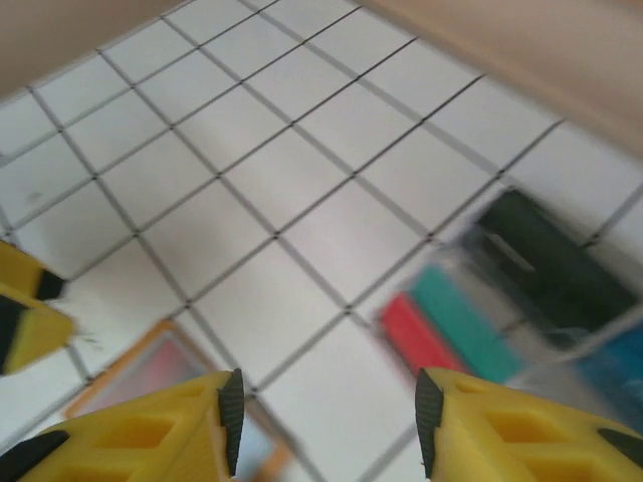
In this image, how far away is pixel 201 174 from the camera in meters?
0.417

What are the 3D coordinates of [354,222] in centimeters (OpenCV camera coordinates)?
(3.1, -2.1, 37.2)

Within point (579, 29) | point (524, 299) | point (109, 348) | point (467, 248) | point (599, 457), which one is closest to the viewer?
point (599, 457)

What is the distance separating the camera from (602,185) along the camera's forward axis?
0.365 metres

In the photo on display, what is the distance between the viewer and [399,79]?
0.455 metres

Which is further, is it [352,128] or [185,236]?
[352,128]

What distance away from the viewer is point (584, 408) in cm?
21.7

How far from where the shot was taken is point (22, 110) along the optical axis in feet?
1.619

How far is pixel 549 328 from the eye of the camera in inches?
9.03

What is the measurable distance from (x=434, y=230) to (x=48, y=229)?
0.384 metres

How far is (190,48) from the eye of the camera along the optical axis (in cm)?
52.0

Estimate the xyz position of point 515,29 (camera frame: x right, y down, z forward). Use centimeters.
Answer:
(20.4, -22.7, 41.2)

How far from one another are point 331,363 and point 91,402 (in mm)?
191

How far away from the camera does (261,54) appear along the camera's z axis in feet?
1.641

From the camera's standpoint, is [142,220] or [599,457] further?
[142,220]

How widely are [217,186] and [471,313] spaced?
276mm

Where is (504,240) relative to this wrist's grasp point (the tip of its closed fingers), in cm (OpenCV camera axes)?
(11.1, -3.7, 15.0)

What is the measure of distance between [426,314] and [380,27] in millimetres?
399

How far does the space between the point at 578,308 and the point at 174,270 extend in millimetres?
316

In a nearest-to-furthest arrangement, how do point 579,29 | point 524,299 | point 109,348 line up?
point 524,299
point 109,348
point 579,29

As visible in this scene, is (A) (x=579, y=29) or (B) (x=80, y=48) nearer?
(A) (x=579, y=29)

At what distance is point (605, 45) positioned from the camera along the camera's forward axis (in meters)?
0.359

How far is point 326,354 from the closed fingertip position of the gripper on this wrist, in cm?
23.0

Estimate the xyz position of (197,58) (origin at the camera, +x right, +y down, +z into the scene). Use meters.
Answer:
(-0.160, -0.240, 0.508)

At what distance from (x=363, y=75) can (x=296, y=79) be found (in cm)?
7.9

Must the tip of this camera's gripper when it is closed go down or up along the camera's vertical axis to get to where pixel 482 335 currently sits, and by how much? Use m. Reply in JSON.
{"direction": "down", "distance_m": 0.022}

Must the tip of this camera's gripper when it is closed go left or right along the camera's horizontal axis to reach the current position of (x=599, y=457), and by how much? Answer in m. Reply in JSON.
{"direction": "right", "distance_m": 0.037}
